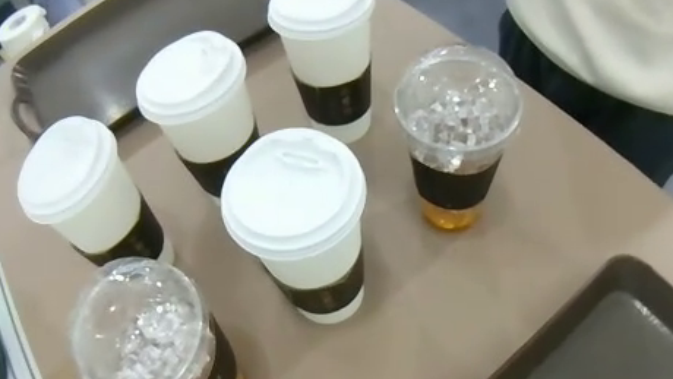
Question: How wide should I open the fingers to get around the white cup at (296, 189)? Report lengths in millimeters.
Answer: 80 millimeters

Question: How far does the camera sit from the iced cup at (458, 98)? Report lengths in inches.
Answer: 13.3 inches

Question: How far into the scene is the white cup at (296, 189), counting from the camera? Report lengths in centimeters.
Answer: 30.8 centimeters

